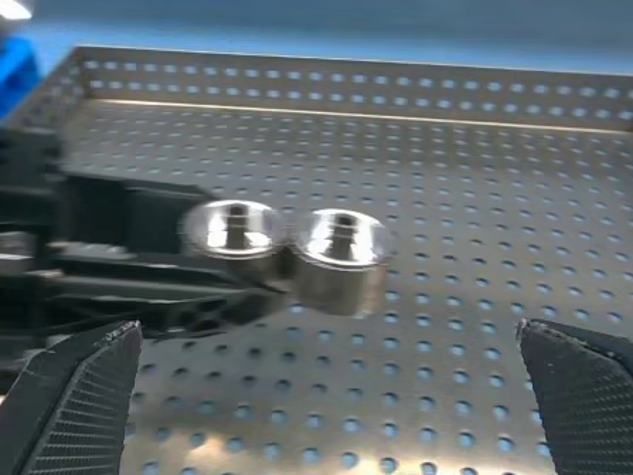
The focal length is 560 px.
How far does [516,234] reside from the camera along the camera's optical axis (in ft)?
1.099

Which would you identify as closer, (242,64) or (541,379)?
(541,379)

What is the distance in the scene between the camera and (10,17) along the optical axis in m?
0.120

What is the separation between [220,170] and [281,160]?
0.042m

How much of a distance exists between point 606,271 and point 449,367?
0.118m

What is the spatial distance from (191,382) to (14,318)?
10.7cm

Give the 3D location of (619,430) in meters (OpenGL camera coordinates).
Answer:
(0.040, -0.026, -0.076)

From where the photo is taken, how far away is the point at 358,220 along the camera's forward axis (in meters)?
0.192

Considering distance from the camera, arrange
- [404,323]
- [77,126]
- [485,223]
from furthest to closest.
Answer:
1. [77,126]
2. [485,223]
3. [404,323]

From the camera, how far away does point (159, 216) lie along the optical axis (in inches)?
7.72

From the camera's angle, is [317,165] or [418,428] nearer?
[418,428]

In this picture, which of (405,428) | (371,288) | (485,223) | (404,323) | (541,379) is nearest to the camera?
(541,379)

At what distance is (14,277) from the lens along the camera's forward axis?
5.63 inches

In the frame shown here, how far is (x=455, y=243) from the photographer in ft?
1.071

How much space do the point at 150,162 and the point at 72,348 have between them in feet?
1.052

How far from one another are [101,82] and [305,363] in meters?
0.306

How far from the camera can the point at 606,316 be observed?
0.290 meters

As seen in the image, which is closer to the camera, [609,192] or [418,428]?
[418,428]

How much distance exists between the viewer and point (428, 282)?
301 millimetres

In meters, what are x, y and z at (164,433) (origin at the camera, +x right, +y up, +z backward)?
(-0.063, -0.081, -0.223)

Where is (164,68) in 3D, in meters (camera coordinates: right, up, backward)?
(-0.117, 0.130, -0.431)

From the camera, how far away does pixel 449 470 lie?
8.66 inches

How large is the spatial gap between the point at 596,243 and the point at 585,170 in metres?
0.077
